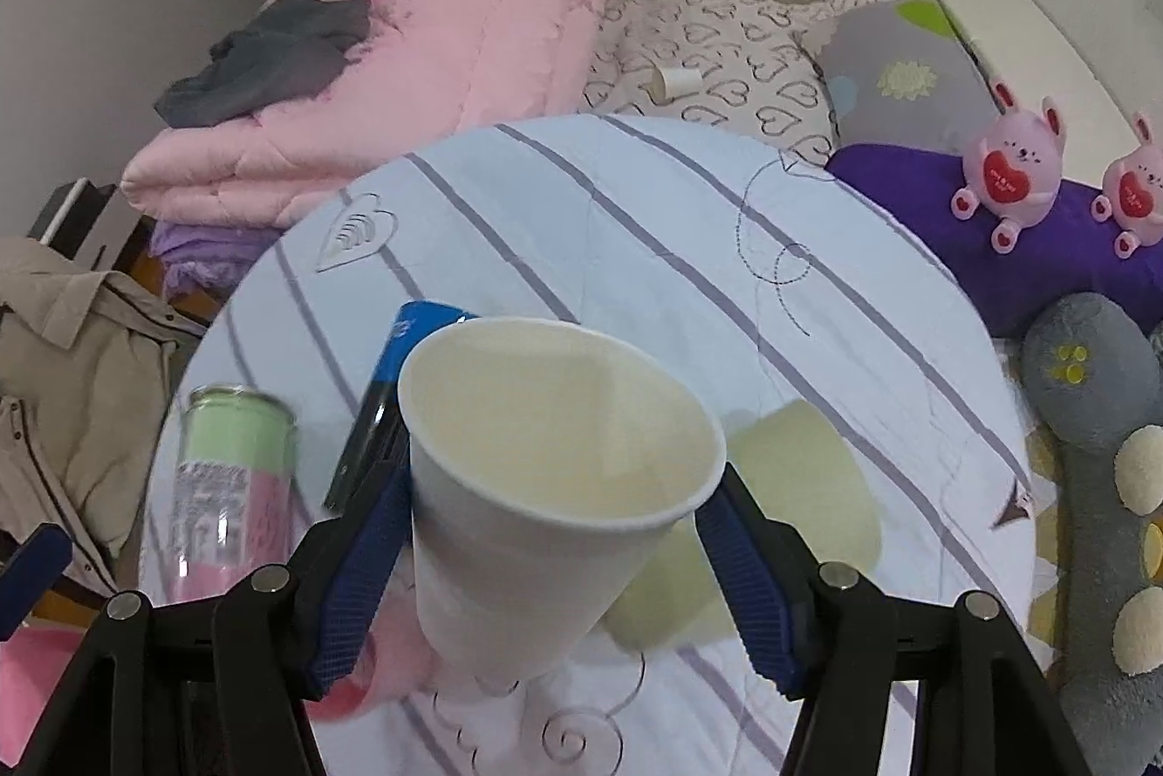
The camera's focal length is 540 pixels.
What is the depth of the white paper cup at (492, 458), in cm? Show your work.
True size ≈ 6.2 cm
Endpoints: (400, 376), (629, 580)
Size in the image = √((629 − 400)² + (580 − 376)²) = 307 px
Distance from the camera = focal length × true size ÷ size in the image = 540 × 6.2 ÷ 307 = 10.9 cm
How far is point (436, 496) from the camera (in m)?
0.10
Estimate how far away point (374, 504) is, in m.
0.10
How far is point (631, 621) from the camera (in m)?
0.17
